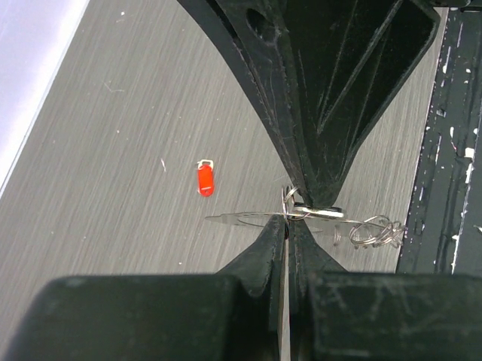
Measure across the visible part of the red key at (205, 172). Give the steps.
Real size: about 5.8 cm
Edges: (205, 159), (206, 196)
Size in pixels = sqrt((206 - 205)^2 + (196 - 159)^2) = 37 px
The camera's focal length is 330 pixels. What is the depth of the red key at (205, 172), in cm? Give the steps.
Depth = focal length * real size / size in pixels = 330 * 5.8 / 37 = 51.7 cm
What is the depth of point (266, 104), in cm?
10.4
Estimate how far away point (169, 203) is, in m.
0.50
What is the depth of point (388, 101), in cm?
12.0
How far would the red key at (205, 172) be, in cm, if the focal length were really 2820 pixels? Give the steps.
Depth = focal length * real size / size in pixels = 2820 * 5.8 / 37 = 442.1 cm
